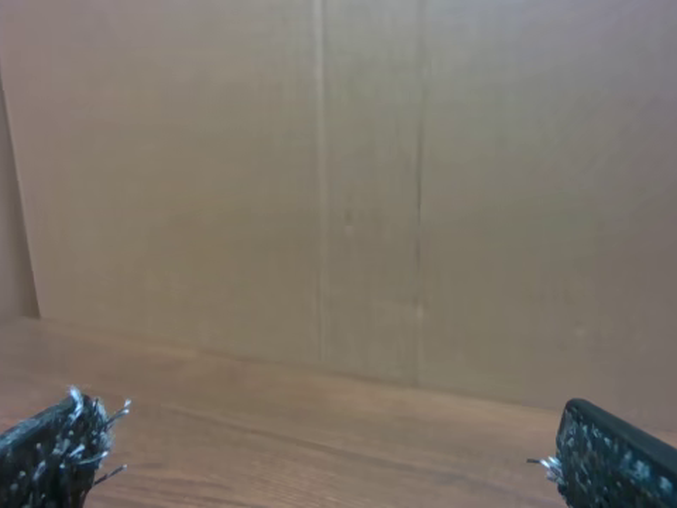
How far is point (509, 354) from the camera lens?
583 millimetres

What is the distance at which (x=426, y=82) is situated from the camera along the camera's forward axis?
1.819ft

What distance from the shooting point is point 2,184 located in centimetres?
95.4

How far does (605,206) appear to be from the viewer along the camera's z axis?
504 millimetres

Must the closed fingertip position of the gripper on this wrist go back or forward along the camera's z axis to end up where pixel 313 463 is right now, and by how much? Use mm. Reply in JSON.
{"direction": "forward", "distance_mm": 400}

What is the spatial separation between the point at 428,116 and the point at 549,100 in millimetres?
137

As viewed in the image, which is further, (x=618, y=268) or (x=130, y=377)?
(x=130, y=377)

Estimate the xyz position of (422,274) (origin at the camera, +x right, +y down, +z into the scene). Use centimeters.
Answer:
(11.1, 2.7, 60.8)

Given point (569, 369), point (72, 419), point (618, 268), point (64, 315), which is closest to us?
point (72, 419)

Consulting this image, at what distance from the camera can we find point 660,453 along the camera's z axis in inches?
2.68

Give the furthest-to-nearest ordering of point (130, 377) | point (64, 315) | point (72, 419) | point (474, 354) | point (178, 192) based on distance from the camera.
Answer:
point (64, 315), point (178, 192), point (130, 377), point (474, 354), point (72, 419)

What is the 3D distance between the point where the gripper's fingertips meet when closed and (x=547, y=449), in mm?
499

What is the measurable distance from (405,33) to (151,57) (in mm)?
413

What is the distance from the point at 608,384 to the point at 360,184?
391 millimetres

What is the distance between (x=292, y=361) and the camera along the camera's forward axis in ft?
2.384

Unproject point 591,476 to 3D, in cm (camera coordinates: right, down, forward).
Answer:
(4.6, 4.0, 8.3)

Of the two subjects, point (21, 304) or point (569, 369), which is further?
point (21, 304)

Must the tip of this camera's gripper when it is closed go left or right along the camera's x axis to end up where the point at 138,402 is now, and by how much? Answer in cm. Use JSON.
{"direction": "left", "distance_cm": 27.7}

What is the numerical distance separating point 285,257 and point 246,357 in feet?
0.635

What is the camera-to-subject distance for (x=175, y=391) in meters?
0.658

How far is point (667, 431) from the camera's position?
52.1 centimetres

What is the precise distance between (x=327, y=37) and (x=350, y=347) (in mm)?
430

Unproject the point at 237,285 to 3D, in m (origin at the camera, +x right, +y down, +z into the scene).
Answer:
(-0.163, 0.051, 0.740)

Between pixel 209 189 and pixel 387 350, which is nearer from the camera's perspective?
pixel 387 350

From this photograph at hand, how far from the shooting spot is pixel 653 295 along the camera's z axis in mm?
502

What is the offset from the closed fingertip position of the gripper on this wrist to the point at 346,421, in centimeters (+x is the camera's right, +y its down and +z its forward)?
(1.0, 17.4, 47.4)

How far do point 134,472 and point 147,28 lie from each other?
0.630 meters
